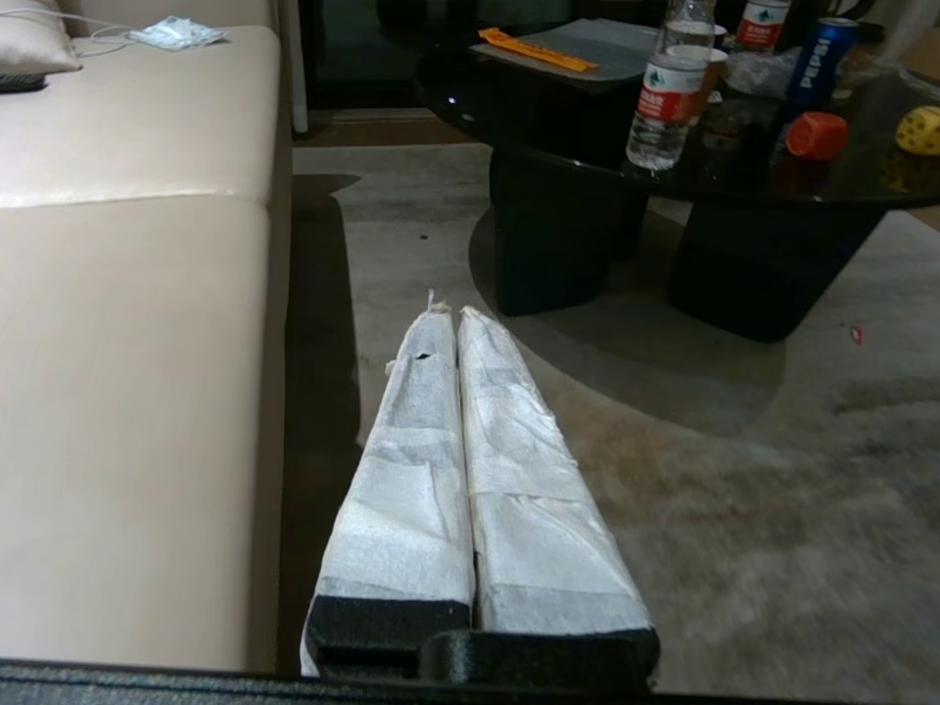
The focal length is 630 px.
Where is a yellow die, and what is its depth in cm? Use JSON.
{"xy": [929, 128], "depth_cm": 83.2}
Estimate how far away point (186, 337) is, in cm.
52.4
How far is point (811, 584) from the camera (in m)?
0.839
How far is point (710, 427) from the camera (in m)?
1.061
